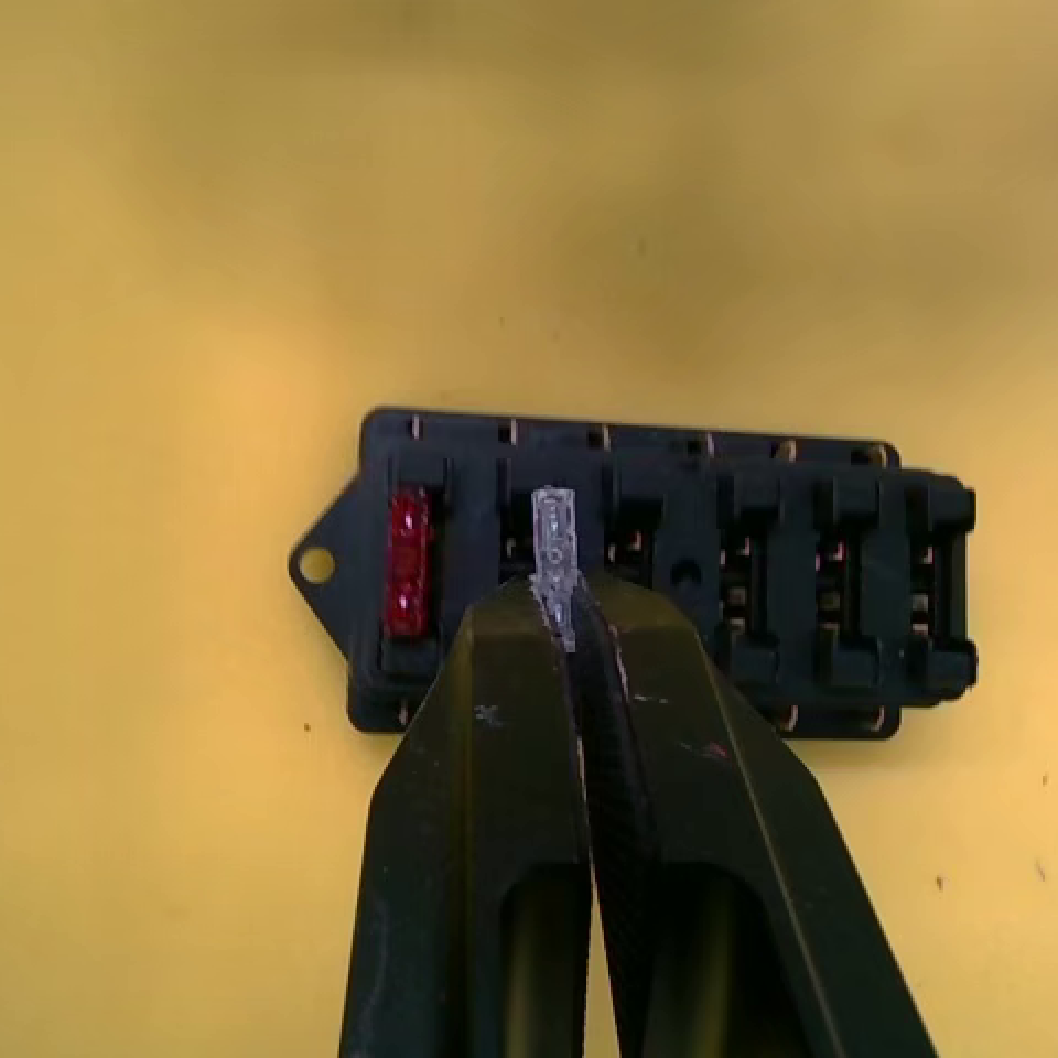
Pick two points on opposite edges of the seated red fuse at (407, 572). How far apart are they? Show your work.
Real size ≈ 2.0 cm
Opposite edges: (404, 637), (412, 488)
Apparent size = √((412 − 404)² + (637 − 488)²) = 149 px
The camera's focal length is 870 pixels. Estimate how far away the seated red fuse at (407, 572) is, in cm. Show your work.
Depth = focal length × real size ÷ apparent size = 870 × 2.0 ÷ 149 = 11.7 cm
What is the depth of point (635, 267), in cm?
14.5
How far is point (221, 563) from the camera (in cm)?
13.1
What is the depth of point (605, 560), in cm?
12.2
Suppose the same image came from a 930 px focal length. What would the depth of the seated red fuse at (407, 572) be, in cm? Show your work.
Depth = focal length × real size ÷ apparent size = 930 × 2.0 ÷ 149 = 12.5 cm
